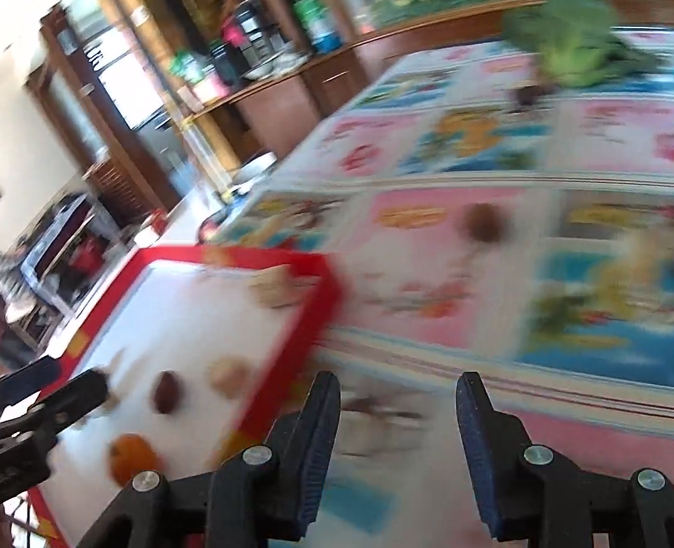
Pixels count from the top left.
> How far away does the spot at (239,162) sit from the point where this was shot? In metres, please. Digits only.
2.104
> Find the distance between the spot at (68,348) and the camera. In metres, please. Digits only.
0.309
> How much extra depth does the spot at (189,204) have over the spot at (415,234)? In metres, please. Digits only.
3.141
> I'm trying to figure out if the spot at (279,172) or the spot at (574,58) is closer to the camera. Which?
spot at (574,58)
> Estimate how far from the lens the spot at (189,304) is. In metres, please. Digits only.
0.302
> Could you work out the distance between the spot at (68,348) and the spot at (189,304)? In metres, please. Digits only.
0.155
